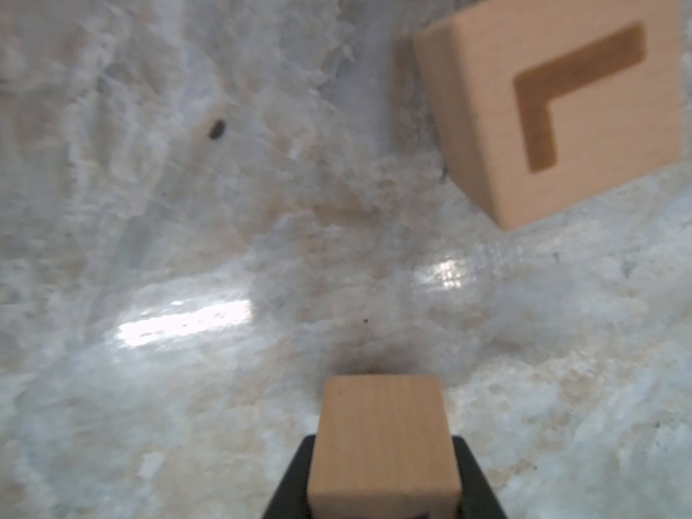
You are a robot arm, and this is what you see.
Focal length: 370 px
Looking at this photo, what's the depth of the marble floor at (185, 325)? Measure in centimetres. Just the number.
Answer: 9.9
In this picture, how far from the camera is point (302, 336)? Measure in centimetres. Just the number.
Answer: 10.0
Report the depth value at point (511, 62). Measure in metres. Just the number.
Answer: 0.046
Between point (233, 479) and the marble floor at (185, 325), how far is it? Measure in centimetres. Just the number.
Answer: 5.3
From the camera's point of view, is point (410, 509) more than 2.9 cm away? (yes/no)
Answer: yes
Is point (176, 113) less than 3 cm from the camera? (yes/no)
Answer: no
